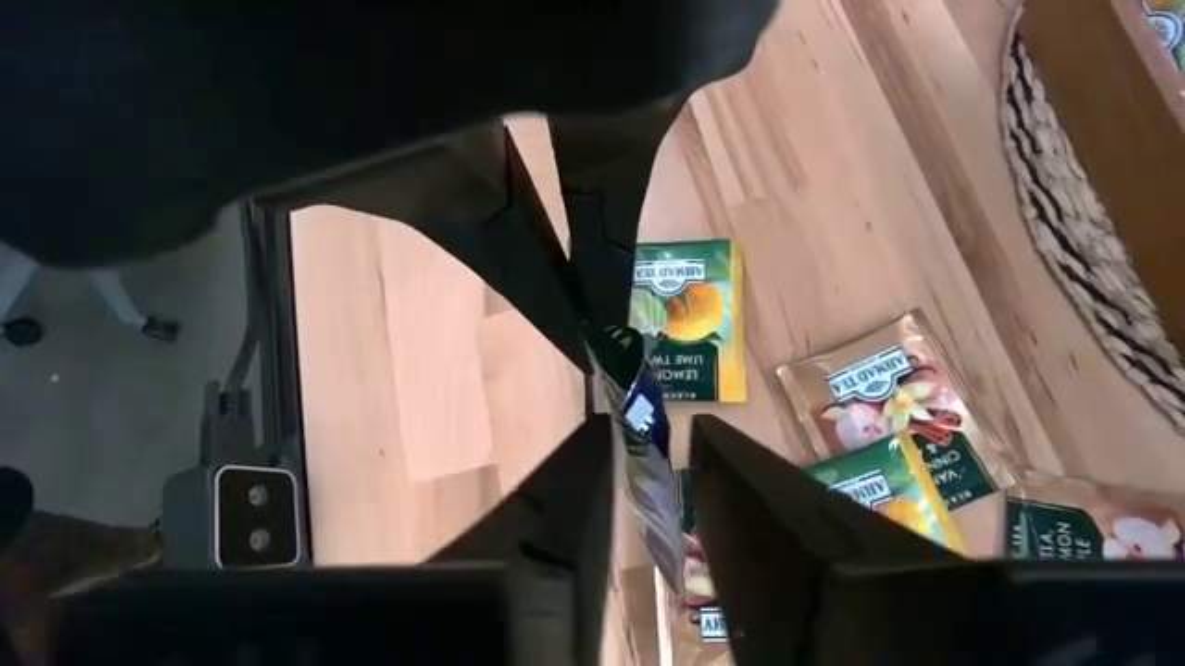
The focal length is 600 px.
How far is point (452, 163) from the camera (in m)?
0.090
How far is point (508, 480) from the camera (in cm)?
26.4
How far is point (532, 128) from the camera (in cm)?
31.4
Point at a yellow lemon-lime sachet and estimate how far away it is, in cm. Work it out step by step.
Location: (686, 302)
Endpoints: (684, 242), (689, 397)
Apparent size = √((689 - 684)² + (397 - 242)²) = 155 px
Actual size ≈ 7.1 cm
Distance = focal length × actual size / apparent size = 600 × 7.1 / 155 = 27.5 cm
